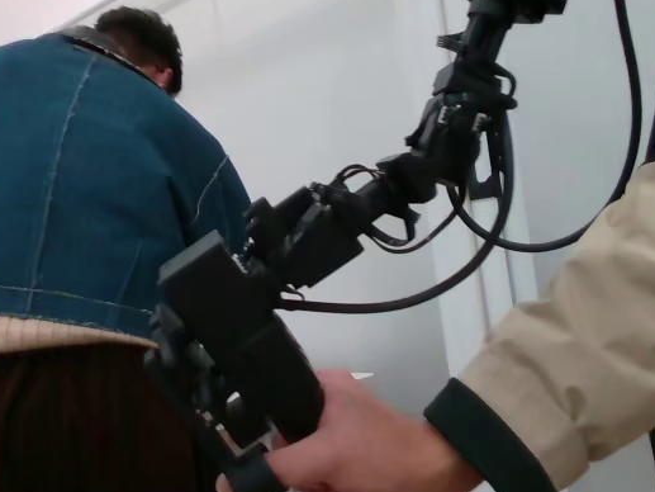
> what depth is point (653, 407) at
about 44.2 centimeters
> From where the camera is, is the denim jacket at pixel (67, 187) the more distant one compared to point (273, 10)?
no
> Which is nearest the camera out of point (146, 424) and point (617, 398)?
point (617, 398)
